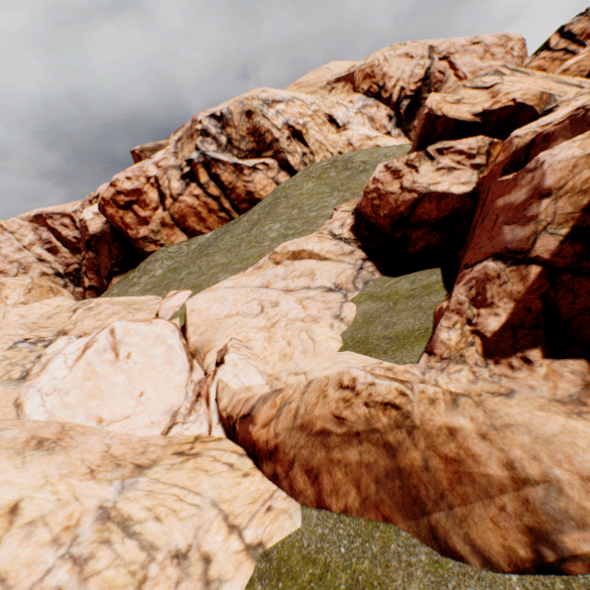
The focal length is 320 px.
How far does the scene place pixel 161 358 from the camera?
31.4ft

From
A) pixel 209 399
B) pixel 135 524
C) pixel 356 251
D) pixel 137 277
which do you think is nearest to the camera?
pixel 135 524

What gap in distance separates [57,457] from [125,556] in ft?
7.88

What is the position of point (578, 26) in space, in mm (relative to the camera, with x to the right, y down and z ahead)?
(39347, -37295, 43462)

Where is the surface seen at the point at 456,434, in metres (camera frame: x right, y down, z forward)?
(2.27, 1.95, 4.55)

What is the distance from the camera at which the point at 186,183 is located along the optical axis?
1567 inches

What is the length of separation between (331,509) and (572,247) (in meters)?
6.71

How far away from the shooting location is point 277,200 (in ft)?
108

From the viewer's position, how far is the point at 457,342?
711cm

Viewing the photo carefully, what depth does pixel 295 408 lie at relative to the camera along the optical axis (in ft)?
22.3

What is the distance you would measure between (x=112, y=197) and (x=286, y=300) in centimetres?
3904

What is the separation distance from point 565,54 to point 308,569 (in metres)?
65.7

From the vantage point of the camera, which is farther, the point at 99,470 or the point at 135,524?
the point at 99,470

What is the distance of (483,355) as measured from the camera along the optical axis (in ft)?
21.1

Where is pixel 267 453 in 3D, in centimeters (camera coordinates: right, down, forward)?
(-56, 326, 675)

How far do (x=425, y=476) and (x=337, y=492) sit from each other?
5.43ft

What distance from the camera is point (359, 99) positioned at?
50.7 m

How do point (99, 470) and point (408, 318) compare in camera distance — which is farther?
point (408, 318)

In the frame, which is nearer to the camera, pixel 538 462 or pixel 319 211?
pixel 538 462

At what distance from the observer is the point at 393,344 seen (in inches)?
360

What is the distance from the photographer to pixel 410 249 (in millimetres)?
13945

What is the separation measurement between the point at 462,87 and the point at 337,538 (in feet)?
65.1

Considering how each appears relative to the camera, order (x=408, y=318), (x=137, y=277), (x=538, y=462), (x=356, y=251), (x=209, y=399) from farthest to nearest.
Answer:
(x=137, y=277) → (x=356, y=251) → (x=408, y=318) → (x=209, y=399) → (x=538, y=462)
